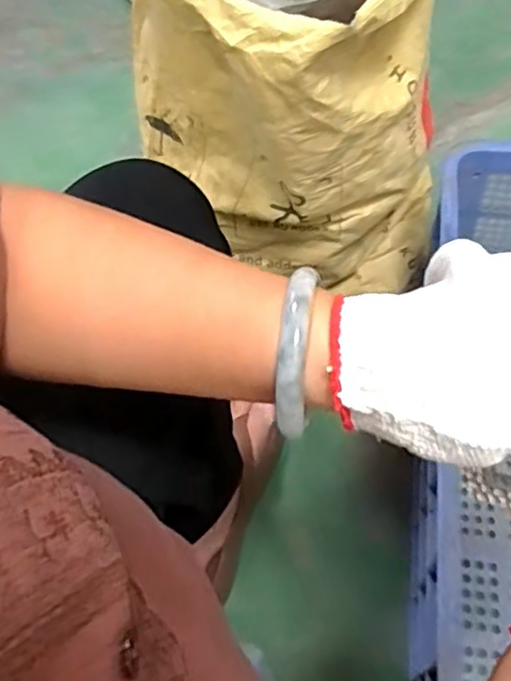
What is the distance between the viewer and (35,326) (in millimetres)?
278

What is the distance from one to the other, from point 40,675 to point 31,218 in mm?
162

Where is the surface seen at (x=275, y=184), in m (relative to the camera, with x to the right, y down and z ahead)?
(0.018, -0.148, 0.580)

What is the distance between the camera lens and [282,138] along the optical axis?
0.496 m

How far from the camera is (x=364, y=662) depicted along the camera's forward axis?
747 mm

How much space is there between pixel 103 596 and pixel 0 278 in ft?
0.398

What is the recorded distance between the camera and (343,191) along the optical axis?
0.589 m

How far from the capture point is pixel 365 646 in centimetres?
75.3

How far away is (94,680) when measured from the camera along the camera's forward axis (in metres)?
0.214

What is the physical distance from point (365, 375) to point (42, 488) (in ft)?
0.379

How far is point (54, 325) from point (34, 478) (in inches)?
2.59

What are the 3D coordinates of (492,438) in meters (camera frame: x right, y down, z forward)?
(0.080, 0.030, 0.227)

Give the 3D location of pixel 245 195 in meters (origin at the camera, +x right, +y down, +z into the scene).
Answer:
(-0.010, -0.145, 0.614)

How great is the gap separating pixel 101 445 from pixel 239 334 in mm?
230

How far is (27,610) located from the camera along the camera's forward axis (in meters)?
0.208

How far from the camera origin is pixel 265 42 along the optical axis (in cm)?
42.6

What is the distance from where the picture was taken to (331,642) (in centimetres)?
76.7

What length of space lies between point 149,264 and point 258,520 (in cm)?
60.7
